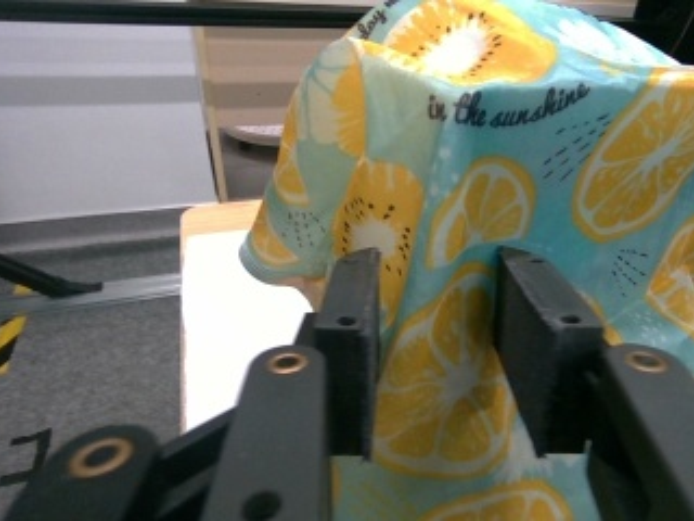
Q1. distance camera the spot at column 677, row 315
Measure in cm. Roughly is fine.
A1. Approximately 14 centimeters.

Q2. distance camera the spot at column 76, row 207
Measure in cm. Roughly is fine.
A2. Approximately 147 centimeters.

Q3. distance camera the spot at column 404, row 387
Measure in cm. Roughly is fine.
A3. Approximately 10 centimeters.

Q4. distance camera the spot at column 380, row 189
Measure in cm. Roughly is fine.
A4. Approximately 10 centimeters.

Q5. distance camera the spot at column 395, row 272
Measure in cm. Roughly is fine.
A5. Approximately 10 centimeters.

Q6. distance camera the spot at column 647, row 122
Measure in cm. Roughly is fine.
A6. Approximately 9 centimeters.

